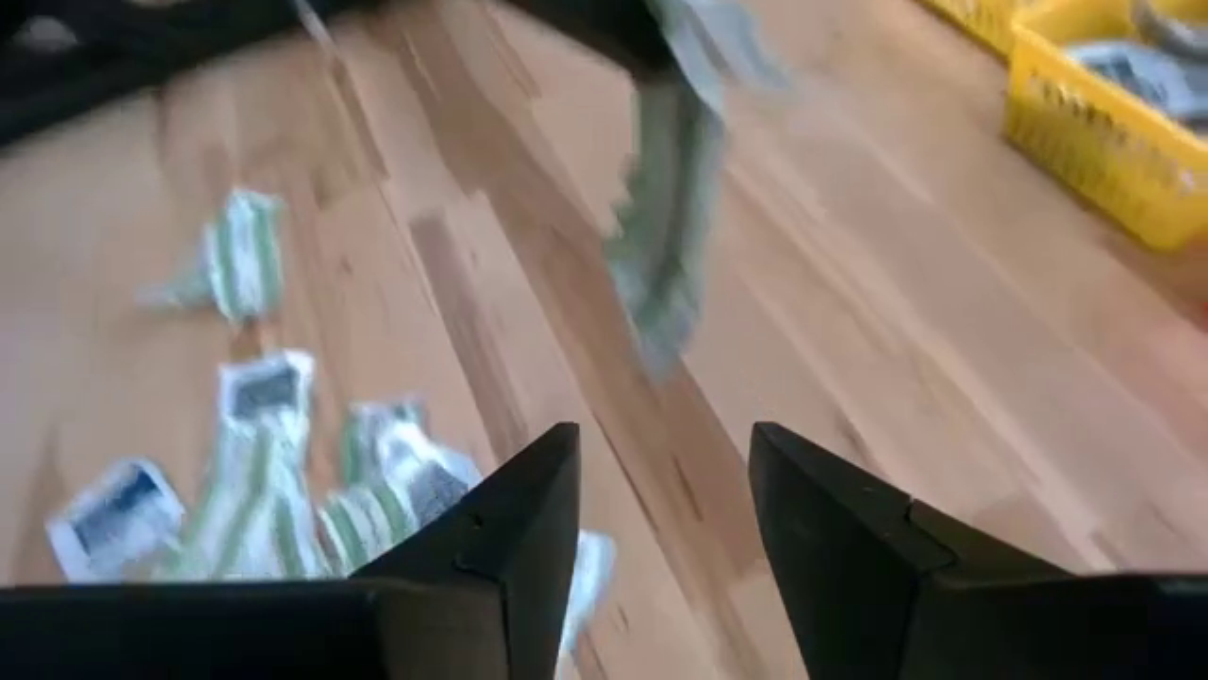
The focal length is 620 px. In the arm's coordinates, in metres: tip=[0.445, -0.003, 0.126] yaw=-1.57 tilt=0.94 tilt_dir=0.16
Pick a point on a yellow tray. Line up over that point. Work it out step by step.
Yellow tray: pixel (1129, 159)
Going straight down, the gripper lands at: (719, 583)
Offset right in the picture: about 0.171 m
Offset up in the picture: about 0.140 m
Picture right, in the arm's axes = (cos(yaw), sin(yaw)) = (cos(-1.57), sin(-1.57)) = (0.001, -1.000)
Picture up, in the arm's axes = (-sin(yaw), cos(yaw)) = (1.000, 0.001)
Move = offset right * picture right + offset up * picture up = 0.171 * (0.001, -1.000) + 0.140 * (1.000, 0.001) = (0.140, -0.171) m
New position = tip + move = (0.445, -0.003) + (0.140, -0.171) = (0.585, -0.174) m
Length of the move = sqrt(0.140^2 + (-0.171)^2) = 0.221 m
Lined up already (within 0.02 m)? 0.221 >= 0.02, so no
